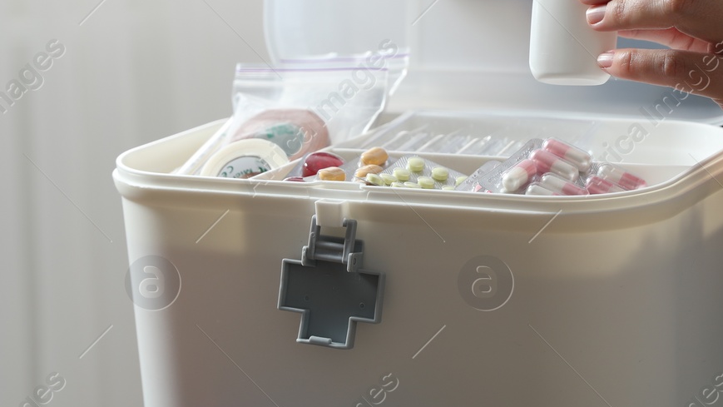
For the grey latch at pixel (330, 287), the width is five centimetres.
The distance from the zip-lock plastic bag at pixel (297, 110) to the blister pack of capsules at pixel (552, 172) is nineteen centimetres.
Comparing the blister pack of capsules at pixel (552, 172) with the zip-lock plastic bag at pixel (297, 110), the nearer to the camera is the blister pack of capsules.
From the viewpoint of this photo, the white spray bottle at pixel (567, 12) is seventy-four centimetres away.
The grey latch at pixel (330, 287) sits seventy centimetres from the camera.
